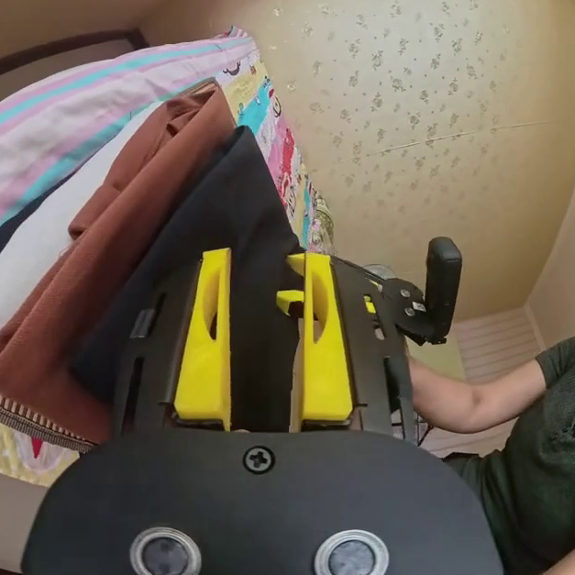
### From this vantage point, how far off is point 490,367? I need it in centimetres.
Approximately 267.4 centimetres.

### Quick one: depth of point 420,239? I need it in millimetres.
Approximately 2139 millimetres.

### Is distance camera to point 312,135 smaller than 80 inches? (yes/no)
Yes.

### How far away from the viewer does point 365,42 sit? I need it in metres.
Approximately 1.005 metres.

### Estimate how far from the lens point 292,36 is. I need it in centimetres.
Approximately 101.2 centimetres.

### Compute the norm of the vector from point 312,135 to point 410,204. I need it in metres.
Approximately 0.967 metres.

